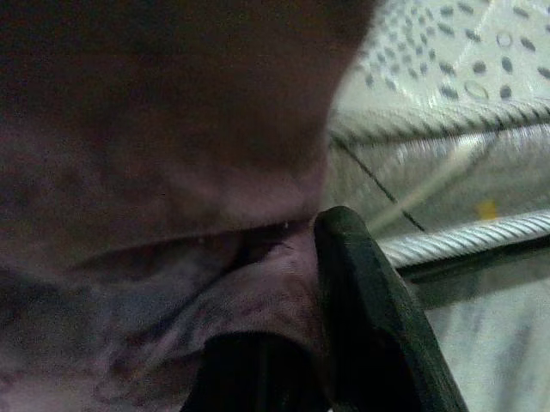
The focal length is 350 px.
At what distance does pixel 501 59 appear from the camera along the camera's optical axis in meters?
0.157

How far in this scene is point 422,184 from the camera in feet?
0.484

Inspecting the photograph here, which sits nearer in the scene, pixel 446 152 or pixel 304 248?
pixel 304 248

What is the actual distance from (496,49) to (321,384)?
0.554ft

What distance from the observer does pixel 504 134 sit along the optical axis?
0.149 metres

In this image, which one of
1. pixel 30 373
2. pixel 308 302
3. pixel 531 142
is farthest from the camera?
pixel 531 142

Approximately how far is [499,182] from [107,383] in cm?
17.7

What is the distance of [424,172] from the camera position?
14.4cm

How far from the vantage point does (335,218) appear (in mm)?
79

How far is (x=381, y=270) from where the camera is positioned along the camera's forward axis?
0.217 feet

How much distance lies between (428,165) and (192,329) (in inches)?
4.46

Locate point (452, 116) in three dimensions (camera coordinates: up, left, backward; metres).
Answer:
(0.034, -0.070, -0.138)

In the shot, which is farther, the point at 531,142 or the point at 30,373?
the point at 531,142

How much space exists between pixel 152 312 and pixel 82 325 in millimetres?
19

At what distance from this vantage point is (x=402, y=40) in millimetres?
148

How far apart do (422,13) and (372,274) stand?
146 mm

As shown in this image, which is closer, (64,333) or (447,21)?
(64,333)

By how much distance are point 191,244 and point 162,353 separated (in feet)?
0.087

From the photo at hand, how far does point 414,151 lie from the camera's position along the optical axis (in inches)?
5.34

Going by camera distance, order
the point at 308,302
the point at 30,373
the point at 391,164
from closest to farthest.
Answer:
the point at 308,302
the point at 30,373
the point at 391,164

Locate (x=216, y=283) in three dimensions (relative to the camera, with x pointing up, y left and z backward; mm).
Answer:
(-16, 12, -72)

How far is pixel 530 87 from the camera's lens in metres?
0.153

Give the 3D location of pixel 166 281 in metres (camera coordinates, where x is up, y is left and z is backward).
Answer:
(-0.017, 0.023, -0.075)
